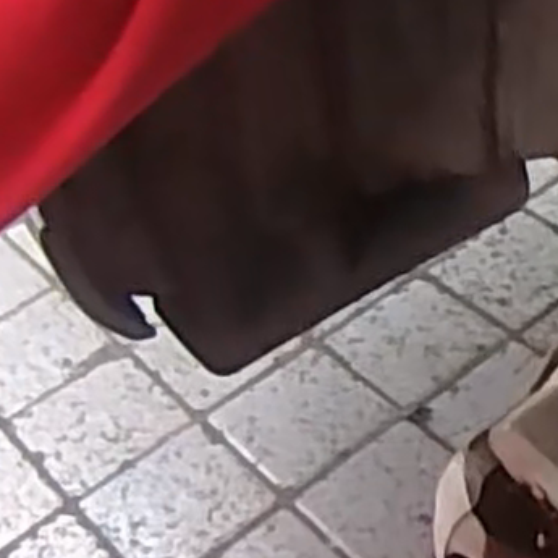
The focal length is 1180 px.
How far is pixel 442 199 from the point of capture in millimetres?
815

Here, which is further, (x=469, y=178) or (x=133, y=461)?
(x=133, y=461)

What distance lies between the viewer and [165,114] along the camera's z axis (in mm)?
672

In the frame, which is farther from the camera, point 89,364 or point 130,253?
point 89,364

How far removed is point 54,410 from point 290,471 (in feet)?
0.88

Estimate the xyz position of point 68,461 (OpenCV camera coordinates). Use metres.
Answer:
(-0.209, 0.183, 1.194)

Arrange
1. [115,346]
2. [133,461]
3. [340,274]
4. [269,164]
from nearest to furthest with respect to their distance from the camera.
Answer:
[269,164], [340,274], [133,461], [115,346]

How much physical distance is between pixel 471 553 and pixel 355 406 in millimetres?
733

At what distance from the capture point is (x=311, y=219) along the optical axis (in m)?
0.75

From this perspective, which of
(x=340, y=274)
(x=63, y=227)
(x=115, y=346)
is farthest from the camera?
(x=115, y=346)

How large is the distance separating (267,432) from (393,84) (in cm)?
54.9

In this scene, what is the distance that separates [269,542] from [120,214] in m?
0.52

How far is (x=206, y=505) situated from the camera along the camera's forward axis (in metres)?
1.13

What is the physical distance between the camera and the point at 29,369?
1.31 metres

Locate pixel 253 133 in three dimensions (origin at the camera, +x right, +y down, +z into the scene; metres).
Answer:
(-0.015, -0.085, 0.705)

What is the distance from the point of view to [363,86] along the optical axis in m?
0.73

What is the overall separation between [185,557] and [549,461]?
2.359ft

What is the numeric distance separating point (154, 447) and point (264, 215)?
529 mm

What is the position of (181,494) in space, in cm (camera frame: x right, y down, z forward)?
(-9.4, 20.8, 114.8)

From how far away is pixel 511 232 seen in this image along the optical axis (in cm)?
134.6

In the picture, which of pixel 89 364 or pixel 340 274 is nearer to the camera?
pixel 340 274

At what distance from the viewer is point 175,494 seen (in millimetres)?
1150

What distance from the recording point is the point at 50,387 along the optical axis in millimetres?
1287
